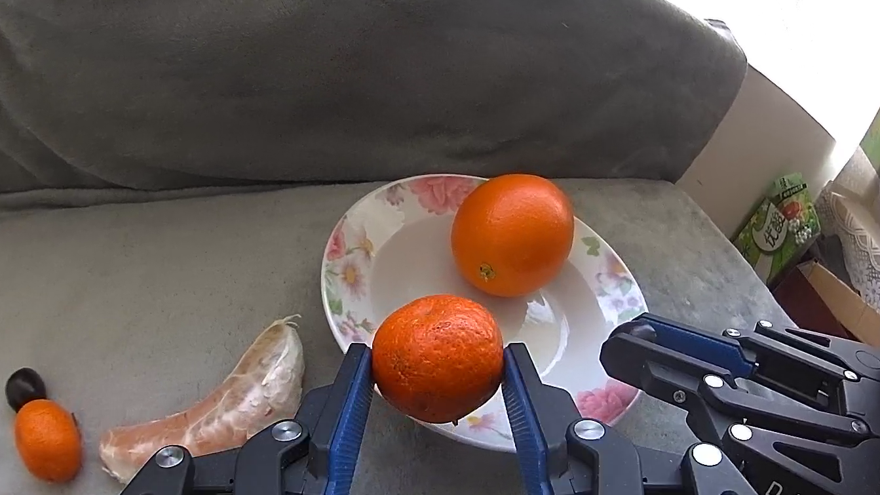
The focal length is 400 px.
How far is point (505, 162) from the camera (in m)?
0.325
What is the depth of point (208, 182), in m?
0.239
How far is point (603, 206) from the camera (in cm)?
33.8
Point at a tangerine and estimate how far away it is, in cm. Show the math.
Pixel: (436, 348)
Endpoints: (371, 358), (503, 358)
Size in pixels = 503 - 371 = 132 px
True size: about 3.7 cm
Depth = focal length * true size / size in pixels = 400 * 3.7 / 132 = 11.2 cm
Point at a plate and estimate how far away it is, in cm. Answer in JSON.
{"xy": [388, 256], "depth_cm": 21.7}
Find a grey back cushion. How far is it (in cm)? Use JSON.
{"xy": [305, 31], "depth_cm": 18.3}
